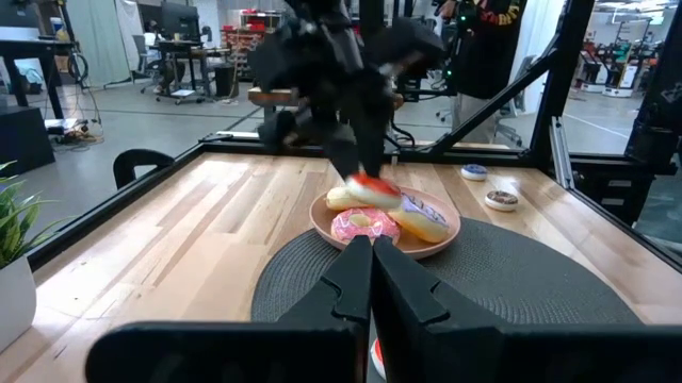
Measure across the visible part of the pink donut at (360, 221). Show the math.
True size ≈ 7.6 cm
Edge pixels: (331, 223), (396, 225)
Apparent size = √((396 − 331)² + (225 − 223)²) = 65 px
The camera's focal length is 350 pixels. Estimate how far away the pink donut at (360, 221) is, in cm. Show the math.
Depth = focal length × true size ÷ apparent size = 350 × 7.6 ÷ 65 = 40.9 cm
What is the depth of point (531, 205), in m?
0.553
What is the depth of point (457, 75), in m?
1.683
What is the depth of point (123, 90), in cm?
518.4
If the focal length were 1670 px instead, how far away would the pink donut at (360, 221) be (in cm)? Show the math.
Depth = focal length × true size ÷ apparent size = 1670 × 7.6 ÷ 65 = 195.3 cm
